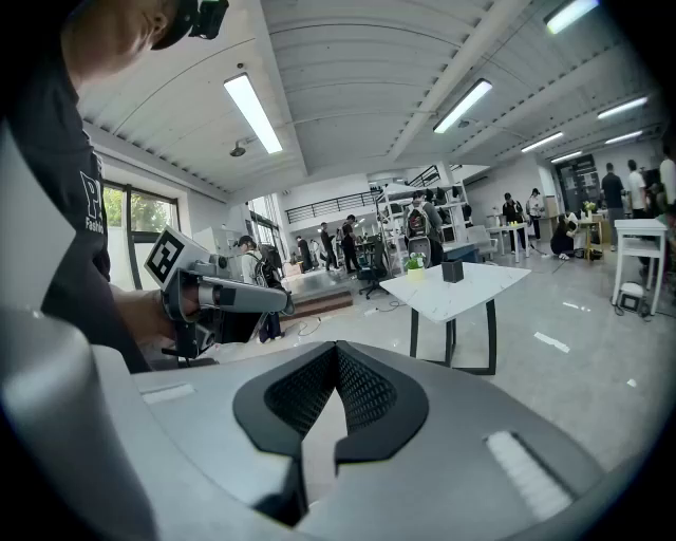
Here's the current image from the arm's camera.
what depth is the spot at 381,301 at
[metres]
2.597 metres

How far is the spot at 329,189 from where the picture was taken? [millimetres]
4809 millimetres

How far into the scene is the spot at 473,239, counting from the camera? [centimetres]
273.3 centimetres

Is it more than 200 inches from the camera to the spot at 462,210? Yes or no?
no

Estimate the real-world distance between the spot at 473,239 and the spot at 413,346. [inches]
118.7 inches

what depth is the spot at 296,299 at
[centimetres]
317.7 centimetres

